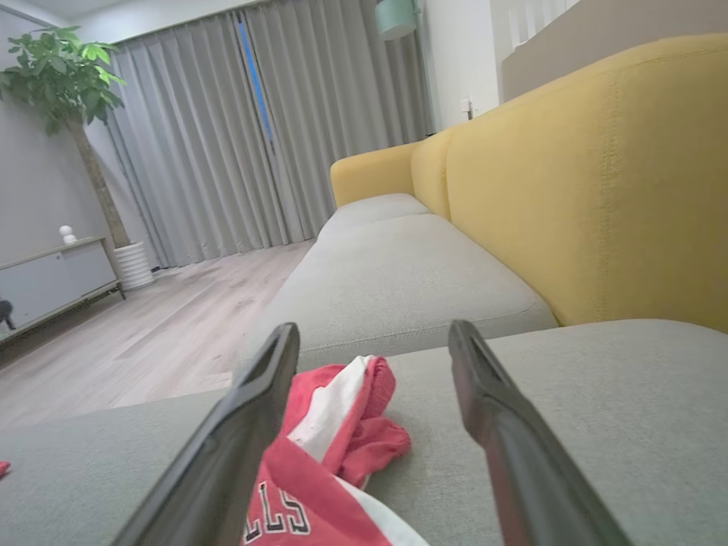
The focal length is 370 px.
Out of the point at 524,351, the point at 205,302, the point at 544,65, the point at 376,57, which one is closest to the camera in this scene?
the point at 524,351

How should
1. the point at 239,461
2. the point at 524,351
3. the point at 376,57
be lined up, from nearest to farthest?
the point at 239,461, the point at 524,351, the point at 376,57

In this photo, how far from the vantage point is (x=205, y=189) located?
12.039 ft

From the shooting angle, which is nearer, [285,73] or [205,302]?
[205,302]

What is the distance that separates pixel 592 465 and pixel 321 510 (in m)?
0.184

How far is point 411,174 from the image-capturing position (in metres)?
2.693

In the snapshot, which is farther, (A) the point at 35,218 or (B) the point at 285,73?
(B) the point at 285,73

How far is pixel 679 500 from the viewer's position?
0.207m

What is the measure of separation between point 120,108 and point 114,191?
0.766m

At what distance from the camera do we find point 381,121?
3.474 meters

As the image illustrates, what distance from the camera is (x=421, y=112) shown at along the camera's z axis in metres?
3.447

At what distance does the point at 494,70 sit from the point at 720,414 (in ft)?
5.661

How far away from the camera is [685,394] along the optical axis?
0.953ft

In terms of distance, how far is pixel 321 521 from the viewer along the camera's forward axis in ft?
0.619

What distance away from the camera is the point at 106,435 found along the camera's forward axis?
15.46 inches

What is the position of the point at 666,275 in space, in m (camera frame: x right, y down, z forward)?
(0.418, 0.003, 0.504)

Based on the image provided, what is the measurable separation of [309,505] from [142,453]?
24.4cm

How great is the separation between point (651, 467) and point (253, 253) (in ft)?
11.842

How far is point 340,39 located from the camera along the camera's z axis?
3.325m

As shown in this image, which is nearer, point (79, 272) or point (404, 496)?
point (404, 496)

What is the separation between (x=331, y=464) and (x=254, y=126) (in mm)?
3729

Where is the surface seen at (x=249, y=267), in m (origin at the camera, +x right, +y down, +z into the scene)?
(-0.919, -0.041, 3.014)

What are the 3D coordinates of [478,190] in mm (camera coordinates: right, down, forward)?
(319, -228, 1062)
